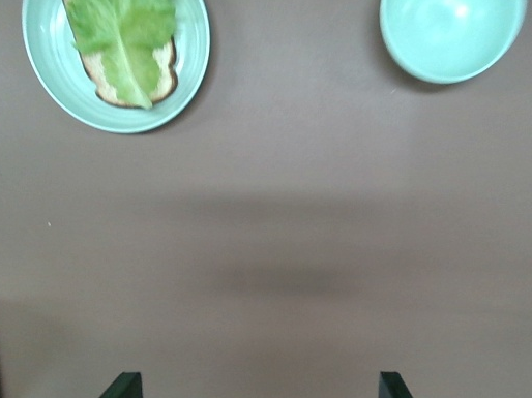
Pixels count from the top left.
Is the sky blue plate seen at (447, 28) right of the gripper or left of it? Should be right.
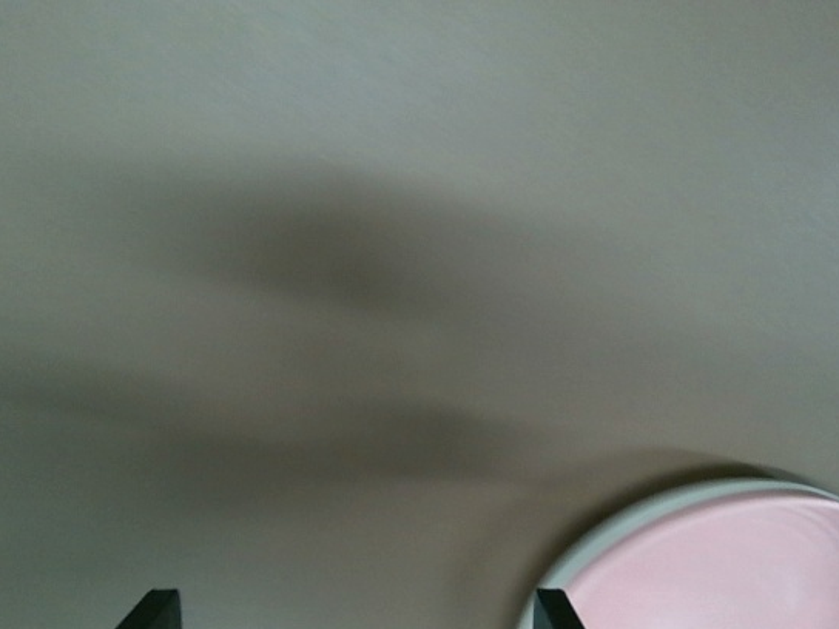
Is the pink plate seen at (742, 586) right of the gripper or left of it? Should be right.
